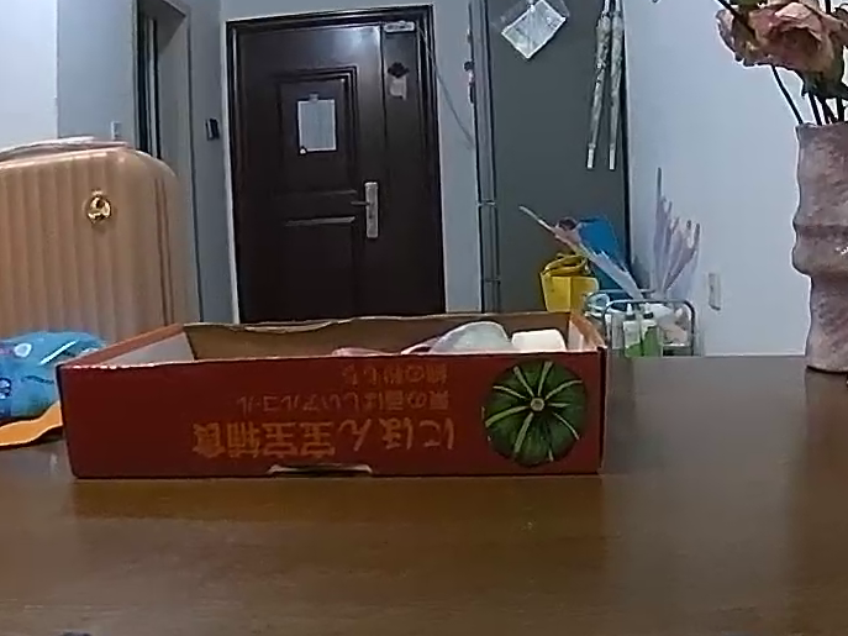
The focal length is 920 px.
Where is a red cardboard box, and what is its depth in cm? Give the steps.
Location: (205, 398)
Endpoints: (62, 400), (604, 393)
Span in the image = √((604 - 62)² + (400 - 393)²) = 542 px
Actual span ≈ 32.2 cm
Distance from the camera = focal length × actual span / span in the image = 920 × 32.2 / 542 = 54.7 cm
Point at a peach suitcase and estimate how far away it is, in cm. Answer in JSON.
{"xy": [61, 230], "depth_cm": 82.4}
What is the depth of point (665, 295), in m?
2.694
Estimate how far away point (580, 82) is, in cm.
317.8
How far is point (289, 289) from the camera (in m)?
5.094
